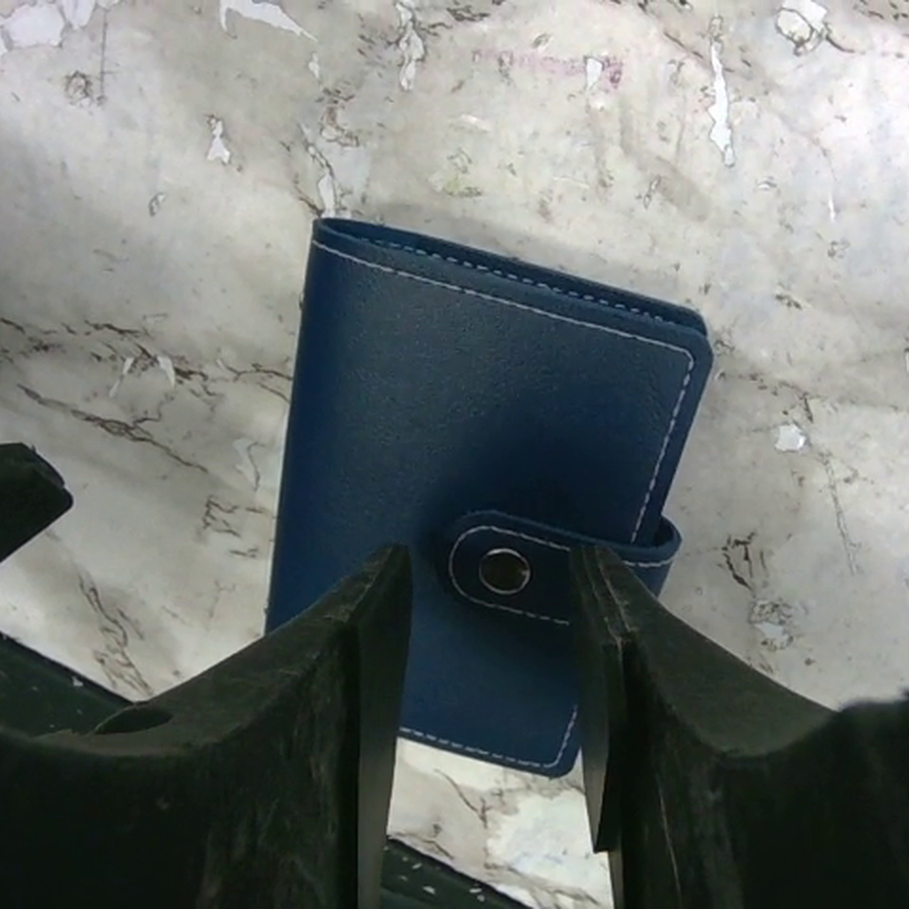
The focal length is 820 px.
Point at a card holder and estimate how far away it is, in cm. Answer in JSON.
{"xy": [502, 379], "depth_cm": 14.6}
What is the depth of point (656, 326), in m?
0.14
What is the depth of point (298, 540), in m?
0.17
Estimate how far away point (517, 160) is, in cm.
15.1
